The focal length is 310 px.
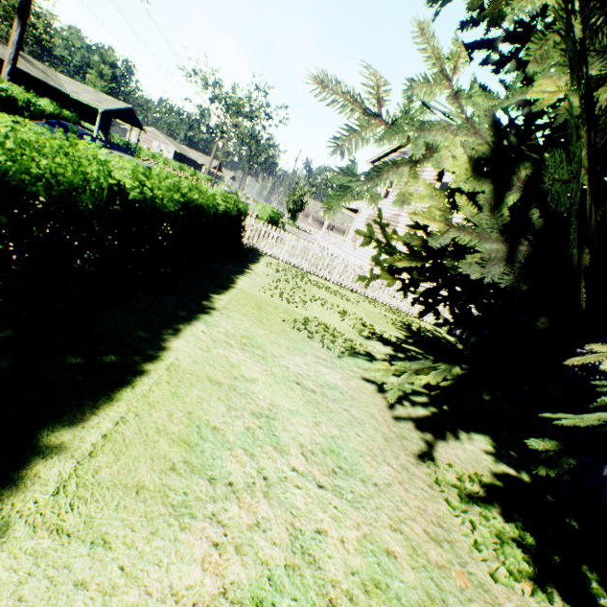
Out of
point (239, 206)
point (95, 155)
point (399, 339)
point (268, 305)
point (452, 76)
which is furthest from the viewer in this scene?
point (239, 206)

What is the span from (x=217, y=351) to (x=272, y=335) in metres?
1.49

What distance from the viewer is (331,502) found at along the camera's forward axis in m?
2.67

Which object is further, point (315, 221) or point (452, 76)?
point (315, 221)

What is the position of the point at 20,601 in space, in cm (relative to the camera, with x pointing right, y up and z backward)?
(-132, -139, -142)

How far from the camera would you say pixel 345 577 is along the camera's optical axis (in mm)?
2133

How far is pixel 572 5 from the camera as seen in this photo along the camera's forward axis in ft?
4.34

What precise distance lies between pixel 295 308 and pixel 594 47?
661 centimetres

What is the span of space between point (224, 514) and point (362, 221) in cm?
2277

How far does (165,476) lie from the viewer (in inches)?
89.5

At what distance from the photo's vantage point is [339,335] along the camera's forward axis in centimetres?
706

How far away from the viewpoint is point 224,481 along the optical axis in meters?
2.43

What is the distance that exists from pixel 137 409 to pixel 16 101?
25.9 meters

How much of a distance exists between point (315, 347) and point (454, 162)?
12.3 feet

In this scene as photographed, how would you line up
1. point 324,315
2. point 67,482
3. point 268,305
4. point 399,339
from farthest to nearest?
point 399,339
point 324,315
point 268,305
point 67,482

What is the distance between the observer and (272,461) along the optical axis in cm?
283

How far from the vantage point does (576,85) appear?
133cm

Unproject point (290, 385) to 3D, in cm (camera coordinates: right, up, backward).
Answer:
(-19, -113, -419)

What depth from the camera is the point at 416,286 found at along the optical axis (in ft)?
20.5

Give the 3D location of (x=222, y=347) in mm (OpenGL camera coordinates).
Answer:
(-1161, -636, -4409)

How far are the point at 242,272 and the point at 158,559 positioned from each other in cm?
762

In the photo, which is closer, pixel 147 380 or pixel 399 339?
pixel 147 380

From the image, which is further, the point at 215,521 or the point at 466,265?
the point at 466,265
